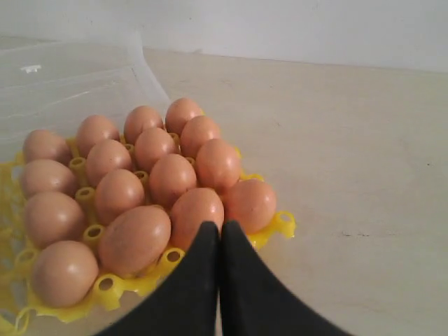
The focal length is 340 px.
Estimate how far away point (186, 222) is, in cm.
23.7
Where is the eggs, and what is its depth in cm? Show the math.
Position in the image: (171, 179)
Edge pixels: (150, 196), (189, 163)
Size in pixels = √((189 − 150)² + (196 − 163)²) = 51 px
Physical size ≈ 4.1 cm
Distance = focal length × physical size / size in pixels = 340 × 4.1 / 51 = 27.3 cm
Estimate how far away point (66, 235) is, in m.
0.238
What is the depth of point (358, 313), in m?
0.251
